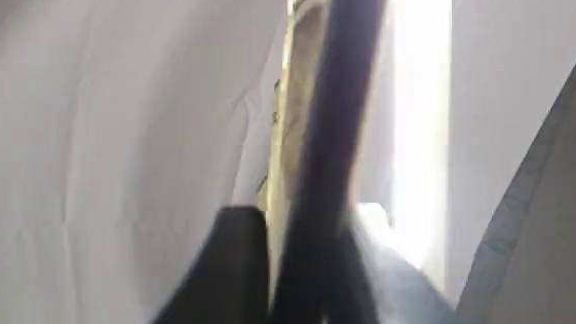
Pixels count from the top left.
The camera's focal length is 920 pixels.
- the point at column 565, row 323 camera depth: 11.7 ft.
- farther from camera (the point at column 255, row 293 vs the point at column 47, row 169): The point at column 47, row 169.
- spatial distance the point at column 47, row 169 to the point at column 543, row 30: 2.7 ft.
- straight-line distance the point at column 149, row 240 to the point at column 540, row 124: 2.3 ft.
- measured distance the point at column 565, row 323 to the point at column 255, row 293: 12.0 ft.
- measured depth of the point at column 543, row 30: 4.8 ft.
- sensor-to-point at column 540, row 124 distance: 5.2 ft.
